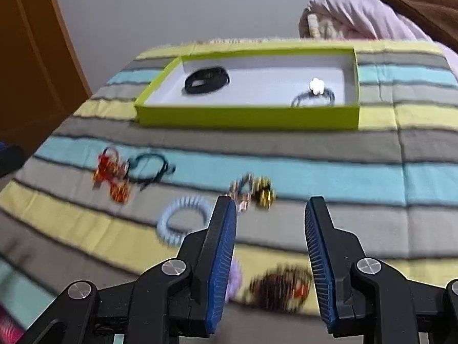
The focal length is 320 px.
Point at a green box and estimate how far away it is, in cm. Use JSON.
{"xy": [243, 117], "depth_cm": 35.5}
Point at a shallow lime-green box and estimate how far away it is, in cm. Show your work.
Position in the image: (265, 76)
Endpoints: (146, 87), (358, 87)
Span in pixels = 358 − 146 = 212 px
Physical span ≈ 29.3 cm
Depth = focal length × physical span ÷ span in pixels = 320 × 29.3 ÷ 212 = 44.2 cm
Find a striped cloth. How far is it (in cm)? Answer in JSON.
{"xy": [411, 182], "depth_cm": 26.6}
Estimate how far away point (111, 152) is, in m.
0.361
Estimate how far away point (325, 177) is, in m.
0.291
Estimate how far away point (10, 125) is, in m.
1.081
